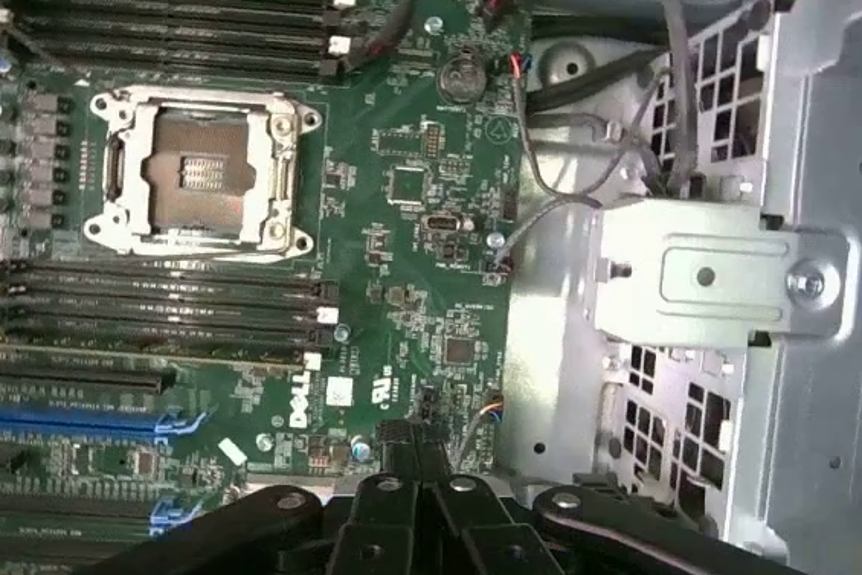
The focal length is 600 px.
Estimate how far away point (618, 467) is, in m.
0.288
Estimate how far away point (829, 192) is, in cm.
19.6
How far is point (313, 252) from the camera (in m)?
0.273
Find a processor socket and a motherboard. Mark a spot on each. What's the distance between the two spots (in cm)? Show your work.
Processor socket: pixel (199, 173), depth ≈ 26.8 cm
Motherboard: pixel (199, 247), depth ≈ 27.0 cm
Gap in the image plane ≈ 3.3 cm
Depth gap = 27.0 − 26.8 = 0.2 cm
Straight-line distance = √(gap in the image plane² + depth gap²) = √(3.3² + 0.2²) = 3.3 cm
